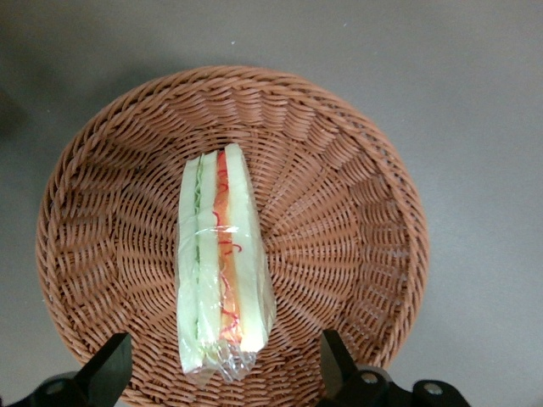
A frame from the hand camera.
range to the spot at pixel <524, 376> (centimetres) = 33.5
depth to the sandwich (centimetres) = 19.7
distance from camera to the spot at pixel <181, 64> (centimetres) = 26.7
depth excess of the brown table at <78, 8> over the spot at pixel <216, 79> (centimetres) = not found
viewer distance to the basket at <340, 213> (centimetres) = 27.9
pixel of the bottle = no bottle visible
